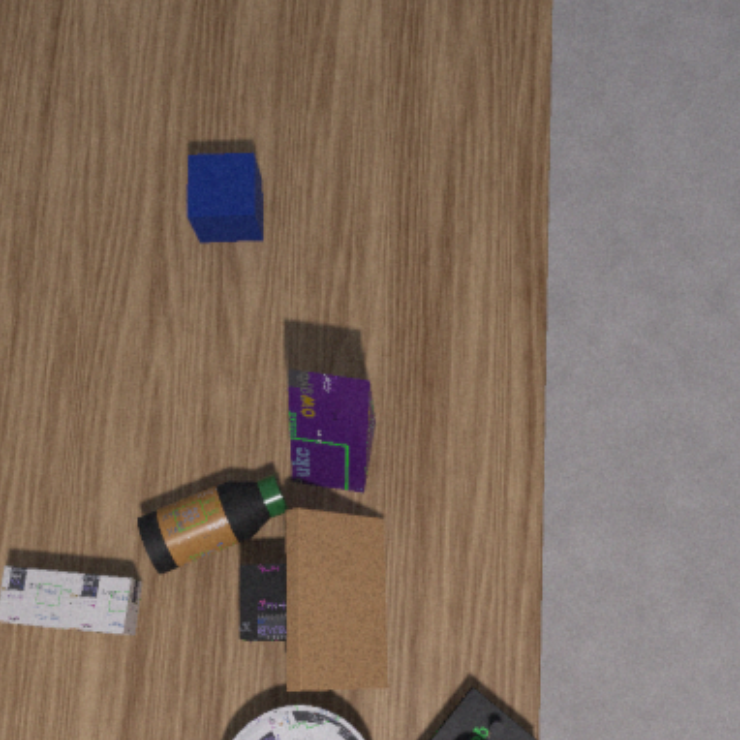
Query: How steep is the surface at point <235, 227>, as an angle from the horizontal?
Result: Roughly 90 degrees
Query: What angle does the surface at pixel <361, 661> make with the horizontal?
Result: Roughly 48 degrees
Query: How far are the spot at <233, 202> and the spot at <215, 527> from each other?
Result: Roughly 0.25 m
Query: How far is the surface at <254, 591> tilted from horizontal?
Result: Roughly 0 degrees
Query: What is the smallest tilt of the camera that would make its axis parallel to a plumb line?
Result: Roughly 16 degrees
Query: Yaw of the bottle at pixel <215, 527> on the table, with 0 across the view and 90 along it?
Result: Roughly 22 degrees
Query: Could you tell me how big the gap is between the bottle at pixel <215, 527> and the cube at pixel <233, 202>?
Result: Roughly 0.19 m
